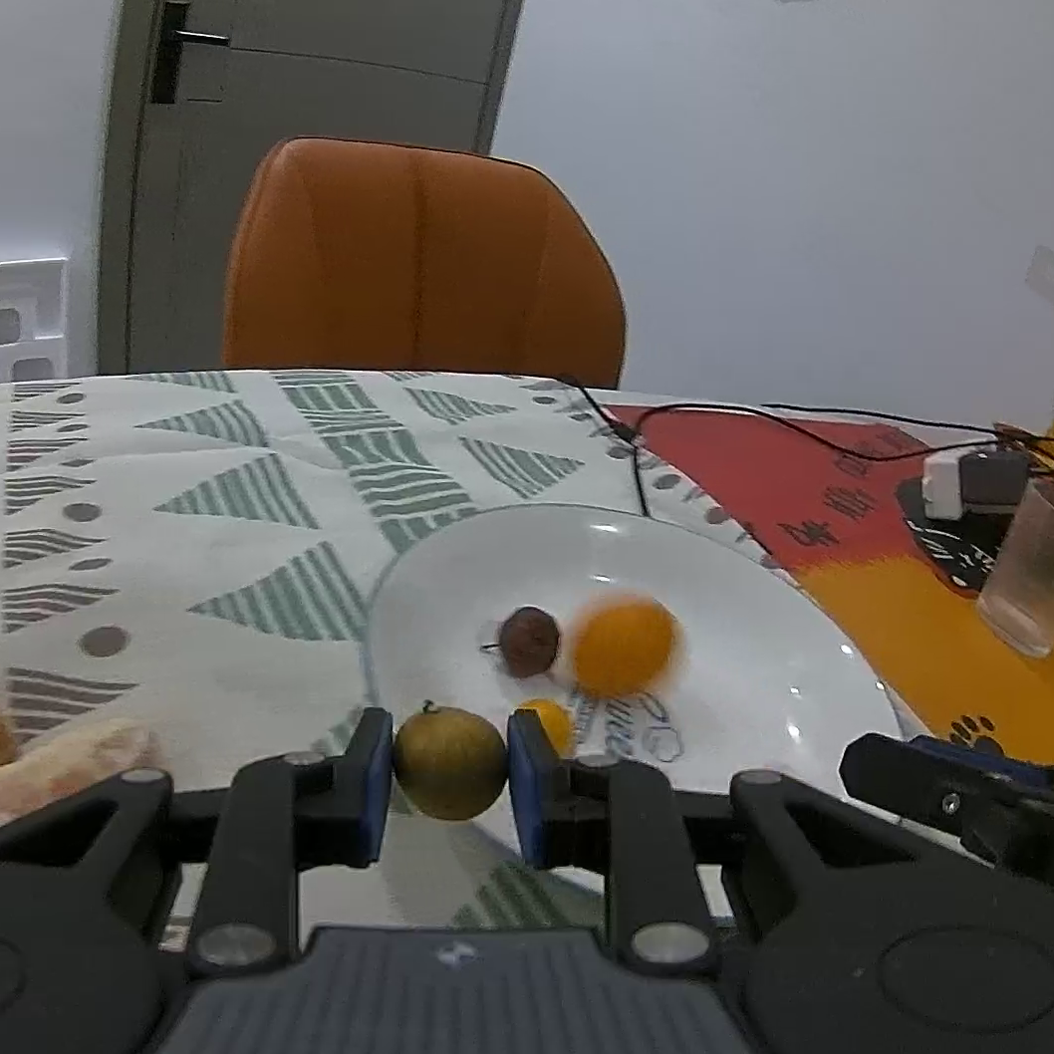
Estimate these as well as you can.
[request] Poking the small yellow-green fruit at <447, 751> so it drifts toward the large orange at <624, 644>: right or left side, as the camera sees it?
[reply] Left.
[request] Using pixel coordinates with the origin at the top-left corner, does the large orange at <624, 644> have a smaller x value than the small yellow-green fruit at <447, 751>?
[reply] No.
